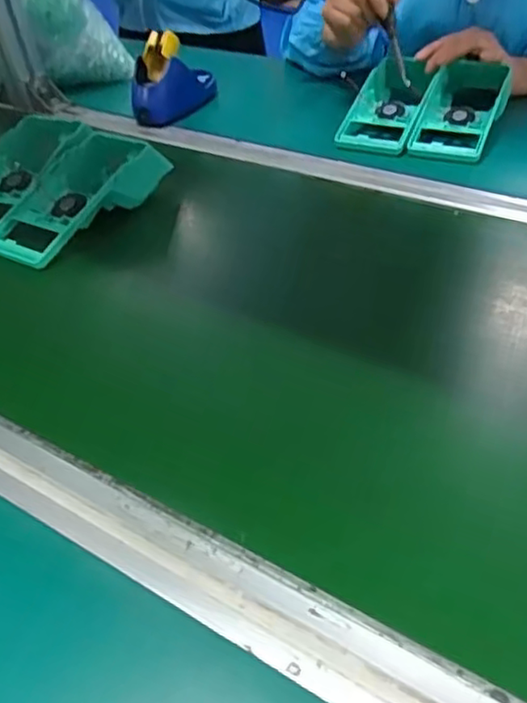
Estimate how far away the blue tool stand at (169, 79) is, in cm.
82.3
